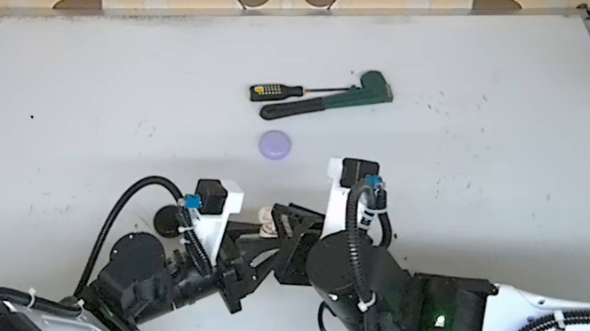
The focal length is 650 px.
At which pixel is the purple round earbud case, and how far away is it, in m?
(275, 144), 1.040 m
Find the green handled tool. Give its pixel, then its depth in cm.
(286, 100), 109.1 cm
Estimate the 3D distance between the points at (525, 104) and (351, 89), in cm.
29.4
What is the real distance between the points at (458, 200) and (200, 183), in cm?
46.5
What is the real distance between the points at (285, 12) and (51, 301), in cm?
80.6
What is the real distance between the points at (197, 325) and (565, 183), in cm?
59.0
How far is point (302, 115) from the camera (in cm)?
108.1
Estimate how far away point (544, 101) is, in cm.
110.2
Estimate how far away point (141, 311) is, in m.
0.672
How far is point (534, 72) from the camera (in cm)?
112.7
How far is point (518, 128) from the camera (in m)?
1.070
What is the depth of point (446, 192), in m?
0.993
